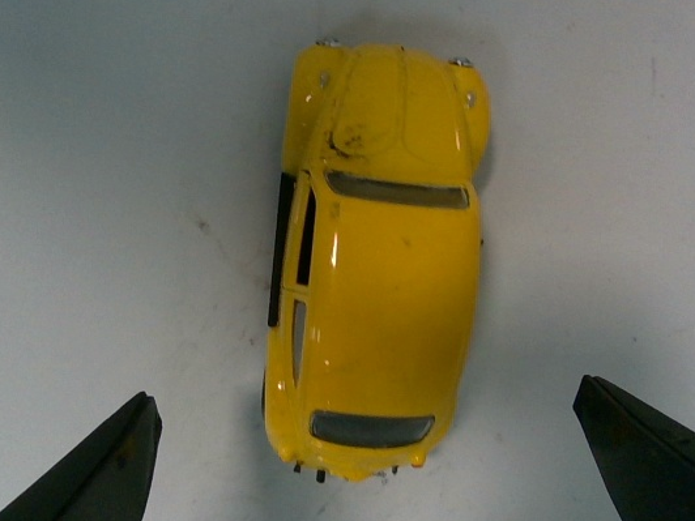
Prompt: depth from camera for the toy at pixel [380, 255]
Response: 9.8 centimetres

